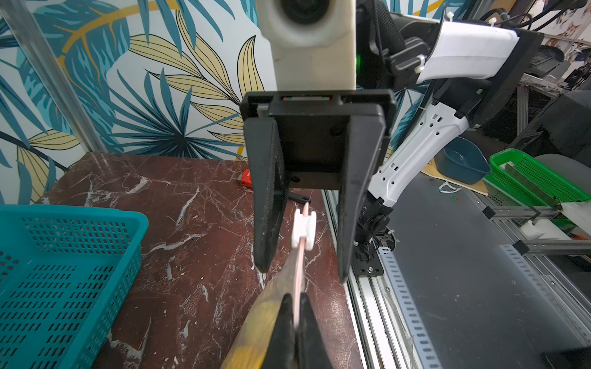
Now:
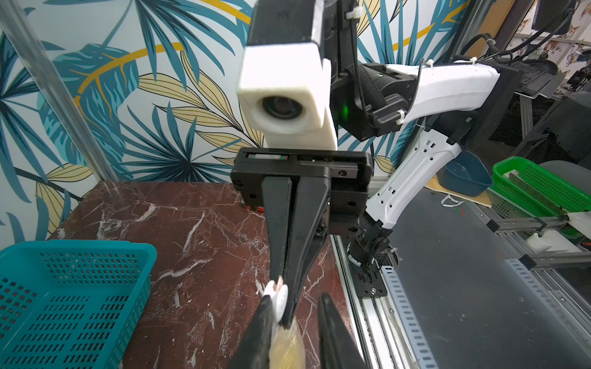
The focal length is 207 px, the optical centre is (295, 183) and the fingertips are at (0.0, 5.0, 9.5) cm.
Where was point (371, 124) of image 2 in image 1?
[388, 72]
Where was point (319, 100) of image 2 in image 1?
out of view
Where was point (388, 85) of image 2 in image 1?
[409, 25]
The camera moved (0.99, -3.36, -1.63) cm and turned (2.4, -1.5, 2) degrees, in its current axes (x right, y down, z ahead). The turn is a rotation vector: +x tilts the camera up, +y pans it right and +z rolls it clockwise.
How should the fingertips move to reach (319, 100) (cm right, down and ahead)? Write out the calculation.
Same point in image 1: out of view, so can't triangulate
Depth: about 8.3 cm
Right of the camera: about 1.0 cm
Down from the camera: about -3.1 cm
Offset = (right, down, depth) - fingertips = (1.0, -3.1, 8.3) - (0.0, 5.0, 9.5) = (1.0, -8.1, -1.2) cm
Between the fingers? no
